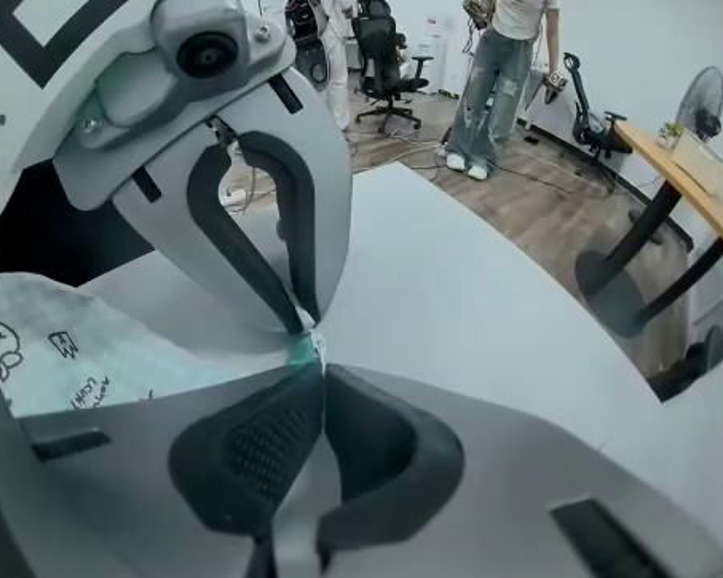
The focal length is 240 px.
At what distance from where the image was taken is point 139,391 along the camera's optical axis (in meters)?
0.080

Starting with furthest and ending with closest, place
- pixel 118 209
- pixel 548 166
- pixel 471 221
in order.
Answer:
pixel 548 166
pixel 471 221
pixel 118 209

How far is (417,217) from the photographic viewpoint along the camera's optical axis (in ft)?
0.606

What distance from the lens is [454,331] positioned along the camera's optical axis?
134mm

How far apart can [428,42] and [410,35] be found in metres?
0.297

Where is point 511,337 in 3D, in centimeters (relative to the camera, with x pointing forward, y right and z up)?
(13.3, 8.7, -3.0)

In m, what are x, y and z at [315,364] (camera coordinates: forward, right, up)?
(0.103, -0.019, -0.033)

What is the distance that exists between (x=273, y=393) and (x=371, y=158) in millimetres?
1797

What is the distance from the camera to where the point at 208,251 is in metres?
0.098

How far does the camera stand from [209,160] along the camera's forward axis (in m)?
0.085

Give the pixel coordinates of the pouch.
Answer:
(80, 347)

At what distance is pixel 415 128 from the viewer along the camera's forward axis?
1.885m

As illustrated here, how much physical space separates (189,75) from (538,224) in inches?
67.44

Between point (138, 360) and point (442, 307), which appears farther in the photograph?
point (442, 307)

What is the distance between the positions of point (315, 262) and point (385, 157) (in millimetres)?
1768

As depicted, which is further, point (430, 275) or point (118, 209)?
point (430, 275)

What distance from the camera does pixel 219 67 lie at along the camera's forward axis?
0.183 feet

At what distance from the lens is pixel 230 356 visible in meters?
0.117
